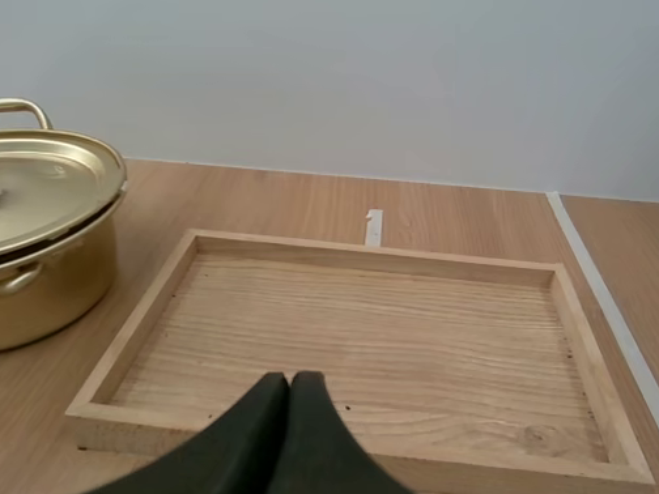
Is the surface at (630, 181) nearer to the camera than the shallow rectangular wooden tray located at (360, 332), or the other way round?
The shallow rectangular wooden tray located at (360, 332)
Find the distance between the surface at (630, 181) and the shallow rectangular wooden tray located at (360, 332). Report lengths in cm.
32.0 centimetres
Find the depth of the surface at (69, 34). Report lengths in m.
0.441 metres
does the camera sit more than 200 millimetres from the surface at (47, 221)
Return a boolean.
True
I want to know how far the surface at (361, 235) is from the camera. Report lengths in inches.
15.8 inches
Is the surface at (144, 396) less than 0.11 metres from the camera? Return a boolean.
False
